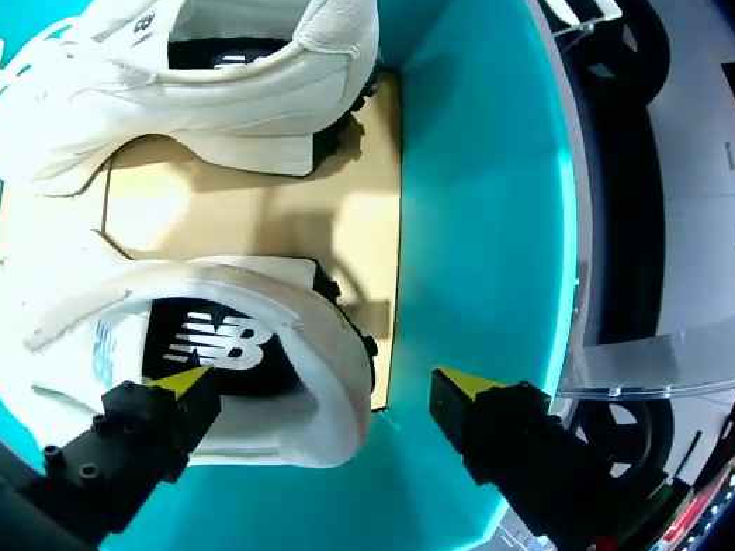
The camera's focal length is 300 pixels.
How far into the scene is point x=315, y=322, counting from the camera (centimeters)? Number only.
9.6
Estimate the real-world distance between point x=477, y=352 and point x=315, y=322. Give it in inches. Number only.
2.9
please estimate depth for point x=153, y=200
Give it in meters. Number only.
0.153
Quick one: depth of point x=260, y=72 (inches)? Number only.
3.3
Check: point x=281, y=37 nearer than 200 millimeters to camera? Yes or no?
yes
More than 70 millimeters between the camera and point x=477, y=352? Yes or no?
yes
